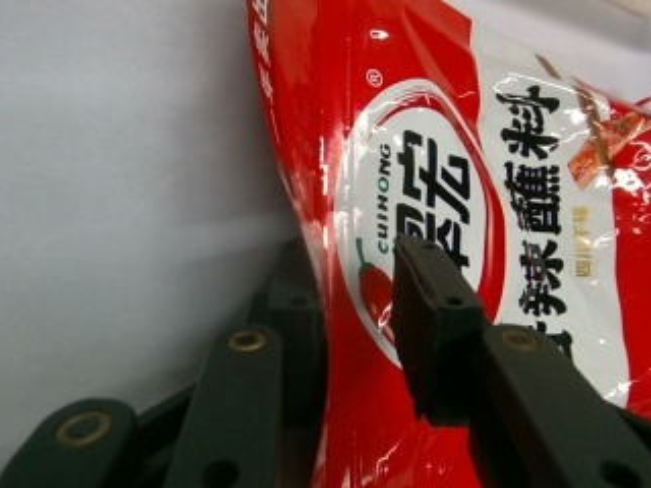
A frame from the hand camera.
1. Which is closest to the camera between the bag located at (517, 204) and the spot at pixel (9, 157)?
That's the spot at pixel (9, 157).
2. Depth of the spot at pixel (544, 220) from the viewer? A rough figure will do.
It's 162mm away.
3. I'm wondering how far the bag located at (517, 204) is from the spot at pixel (550, 86). A rough figure will do.
They're about 52mm apart.
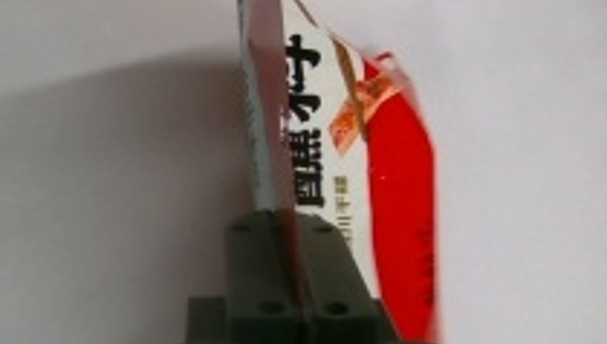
4. Which is closest to the camera between the spot at pixel (585, 339) and the spot at pixel (241, 281)?
That's the spot at pixel (241, 281).
5. Depth of the spot at pixel (579, 50) from the viewer? A rough figure will do.
It's 382mm away.
6. I'm wondering how far the spot at pixel (76, 250) is from the spot at pixel (582, 235). A rough figure will do.
They're about 270mm apart.
